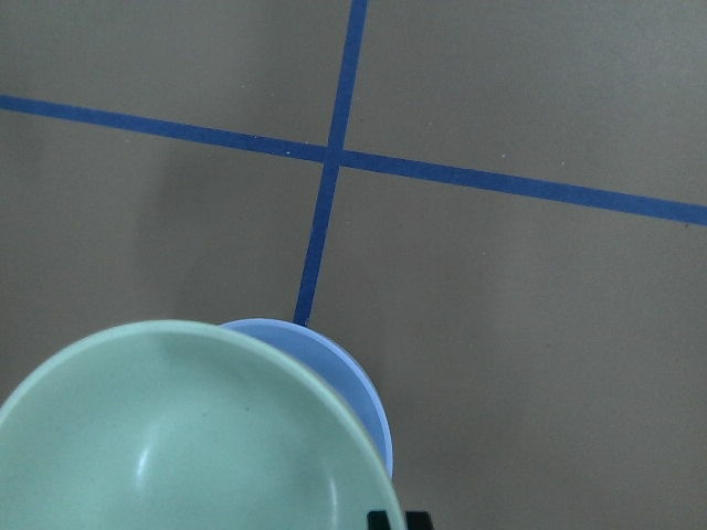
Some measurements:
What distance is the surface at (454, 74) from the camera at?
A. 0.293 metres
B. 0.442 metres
A.
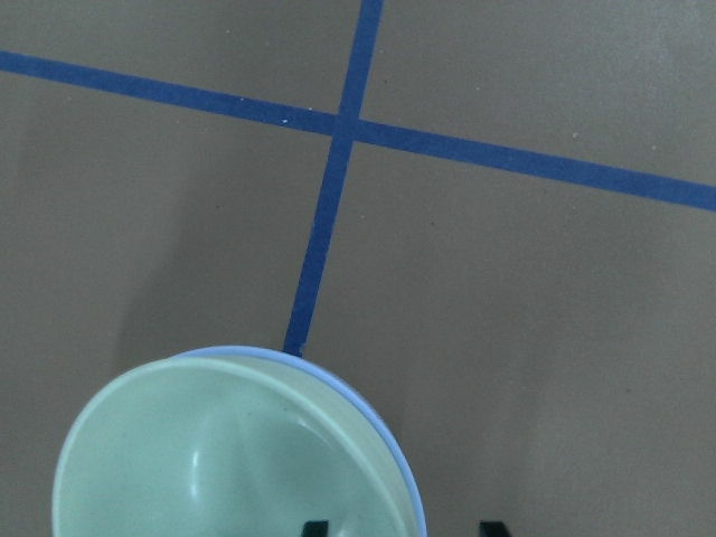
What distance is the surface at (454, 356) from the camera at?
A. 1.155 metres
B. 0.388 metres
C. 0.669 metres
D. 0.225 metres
D.
